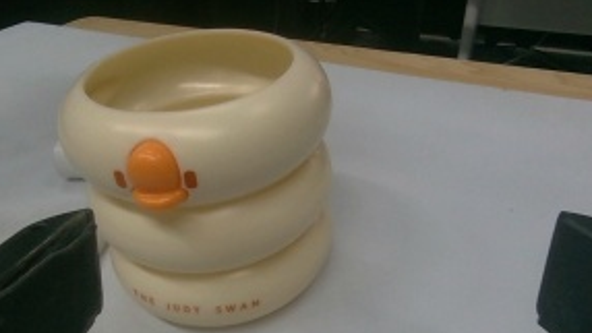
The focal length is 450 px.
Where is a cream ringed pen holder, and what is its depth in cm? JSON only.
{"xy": [195, 114], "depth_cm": 13.6}
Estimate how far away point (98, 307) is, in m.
0.084
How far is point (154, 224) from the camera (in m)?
0.155
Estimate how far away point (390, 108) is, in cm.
33.4
